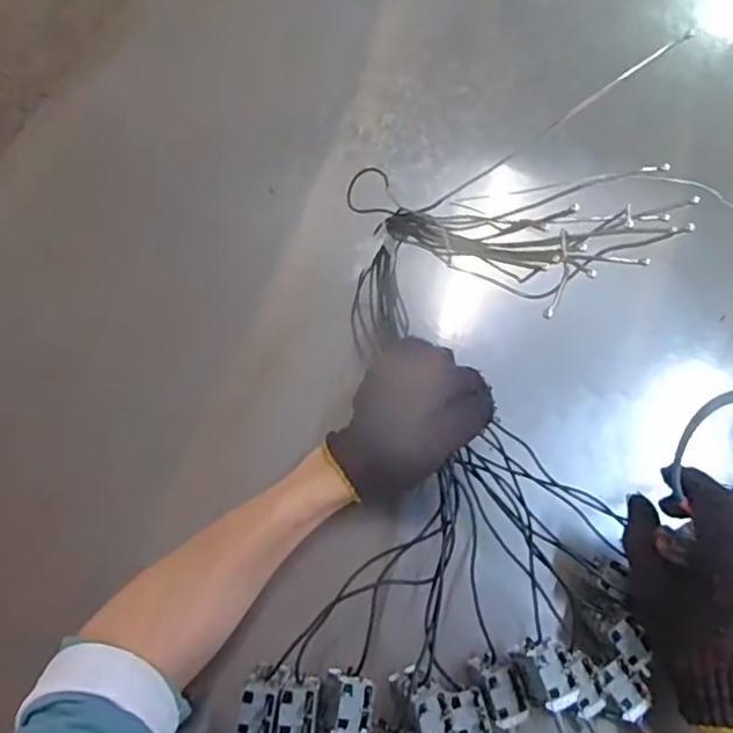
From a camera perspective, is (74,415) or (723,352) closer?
(723,352)

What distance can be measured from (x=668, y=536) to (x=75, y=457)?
0.80m

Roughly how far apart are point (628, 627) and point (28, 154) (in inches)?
30.57

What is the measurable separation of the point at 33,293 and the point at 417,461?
0.57m

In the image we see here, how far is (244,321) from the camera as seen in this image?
1050 mm

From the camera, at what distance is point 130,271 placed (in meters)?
0.93

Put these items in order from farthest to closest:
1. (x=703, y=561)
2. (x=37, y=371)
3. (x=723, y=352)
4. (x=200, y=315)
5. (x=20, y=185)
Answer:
1. (x=200, y=315)
2. (x=37, y=371)
3. (x=20, y=185)
4. (x=723, y=352)
5. (x=703, y=561)

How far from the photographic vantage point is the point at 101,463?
97.8cm

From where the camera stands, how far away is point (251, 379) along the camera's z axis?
3.532ft

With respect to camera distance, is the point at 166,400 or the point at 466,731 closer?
the point at 466,731

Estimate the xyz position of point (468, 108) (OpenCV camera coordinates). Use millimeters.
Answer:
(125, -313, 783)

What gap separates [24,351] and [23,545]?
267mm

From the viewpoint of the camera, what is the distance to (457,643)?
0.49 metres

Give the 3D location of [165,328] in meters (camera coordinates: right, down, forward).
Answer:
(-0.295, -0.057, 0.991)

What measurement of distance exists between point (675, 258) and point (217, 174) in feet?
2.12

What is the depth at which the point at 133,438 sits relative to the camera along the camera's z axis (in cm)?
100.2

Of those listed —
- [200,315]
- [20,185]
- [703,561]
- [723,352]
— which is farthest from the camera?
[200,315]

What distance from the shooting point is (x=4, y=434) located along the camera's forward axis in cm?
86.3

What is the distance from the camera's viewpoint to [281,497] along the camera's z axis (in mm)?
492

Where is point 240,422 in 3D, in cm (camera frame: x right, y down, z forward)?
(-20.1, 8.9, 107.5)

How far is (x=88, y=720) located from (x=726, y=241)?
0.66m

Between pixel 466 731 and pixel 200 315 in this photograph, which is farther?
pixel 200 315

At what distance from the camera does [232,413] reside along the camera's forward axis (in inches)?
42.20
